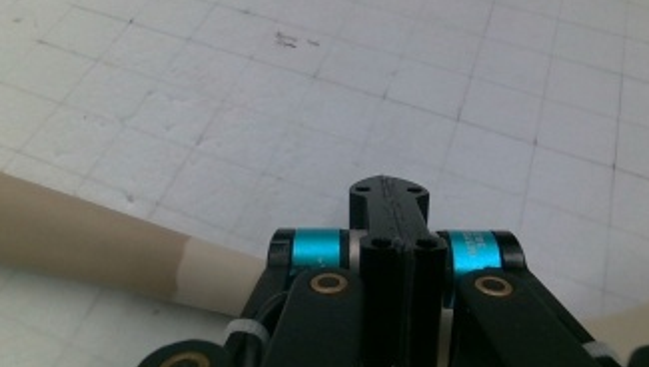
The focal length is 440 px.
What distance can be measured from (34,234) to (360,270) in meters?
0.082

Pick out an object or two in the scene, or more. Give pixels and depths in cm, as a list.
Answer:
- spatula (48,226): 10.7 cm

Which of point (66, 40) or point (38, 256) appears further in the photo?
point (66, 40)

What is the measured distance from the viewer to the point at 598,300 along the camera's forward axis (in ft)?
0.348

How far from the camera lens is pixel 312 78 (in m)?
0.143

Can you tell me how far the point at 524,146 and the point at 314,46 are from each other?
0.076 m

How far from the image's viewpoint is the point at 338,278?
71mm

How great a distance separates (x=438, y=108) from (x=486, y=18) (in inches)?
1.85

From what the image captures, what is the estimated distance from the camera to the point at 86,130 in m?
0.135

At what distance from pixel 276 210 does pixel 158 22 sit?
0.087 m

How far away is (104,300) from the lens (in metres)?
0.110

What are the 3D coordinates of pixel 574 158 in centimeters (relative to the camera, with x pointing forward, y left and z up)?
(12.7, -7.5, 0.8)

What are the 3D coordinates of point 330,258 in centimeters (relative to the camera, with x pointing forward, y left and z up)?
(7.9, -0.1, -1.4)

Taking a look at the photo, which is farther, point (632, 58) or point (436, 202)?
point (632, 58)

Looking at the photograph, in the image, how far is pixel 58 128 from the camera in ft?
0.445

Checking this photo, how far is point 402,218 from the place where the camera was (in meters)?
0.083

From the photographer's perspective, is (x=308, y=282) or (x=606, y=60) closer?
(x=308, y=282)

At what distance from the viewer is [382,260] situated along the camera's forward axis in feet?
0.243
